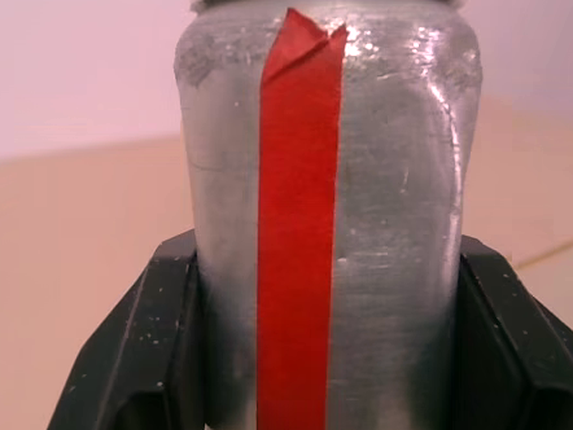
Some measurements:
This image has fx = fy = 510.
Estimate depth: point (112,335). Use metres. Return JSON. {"answer_m": 0.063}
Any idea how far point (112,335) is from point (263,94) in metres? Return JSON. {"answer_m": 0.035}
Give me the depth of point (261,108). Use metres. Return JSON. {"answer_m": 0.060}
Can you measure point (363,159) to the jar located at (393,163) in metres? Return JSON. {"answer_m": 0.004}
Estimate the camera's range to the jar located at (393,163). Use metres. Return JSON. {"answer_m": 0.061}
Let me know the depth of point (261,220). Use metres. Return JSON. {"answer_m": 0.063}
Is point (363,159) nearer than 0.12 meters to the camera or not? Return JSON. {"answer": true}
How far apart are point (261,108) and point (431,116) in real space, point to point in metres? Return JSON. {"answer_m": 0.020}
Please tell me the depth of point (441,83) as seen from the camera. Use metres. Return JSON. {"answer_m": 0.062}
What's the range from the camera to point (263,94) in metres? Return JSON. {"answer_m": 0.060}
